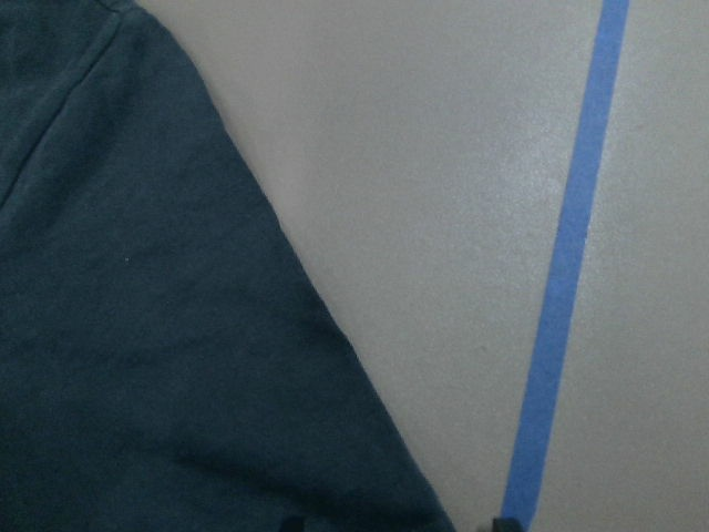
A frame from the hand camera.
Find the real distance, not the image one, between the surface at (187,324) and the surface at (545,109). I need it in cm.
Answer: 15.6
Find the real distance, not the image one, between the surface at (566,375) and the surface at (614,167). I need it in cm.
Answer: 7.9
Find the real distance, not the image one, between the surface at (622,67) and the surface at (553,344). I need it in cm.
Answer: 11.5
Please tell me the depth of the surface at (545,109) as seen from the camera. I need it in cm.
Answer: 19.7
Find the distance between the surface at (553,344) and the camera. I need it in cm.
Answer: 17.0
